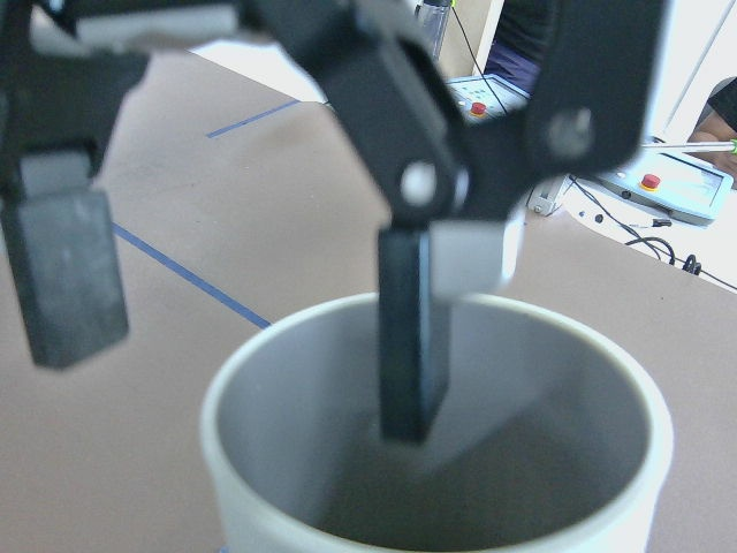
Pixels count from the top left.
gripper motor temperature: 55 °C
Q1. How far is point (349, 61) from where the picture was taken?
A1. It's about 3.0 in away.

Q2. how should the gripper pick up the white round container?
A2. Put one finger inside and one outside, then pinch the rim gently.

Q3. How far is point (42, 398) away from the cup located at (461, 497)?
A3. Best guess: 14.1 in.

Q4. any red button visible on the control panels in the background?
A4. Yes, there are red buttons on the panels.

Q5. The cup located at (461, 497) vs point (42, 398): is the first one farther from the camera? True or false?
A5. false

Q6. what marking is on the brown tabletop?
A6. blue straight lines

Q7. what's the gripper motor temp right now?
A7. The gripper motor is at 55 °C.

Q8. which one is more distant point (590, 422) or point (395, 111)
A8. Point (590, 422) is further.

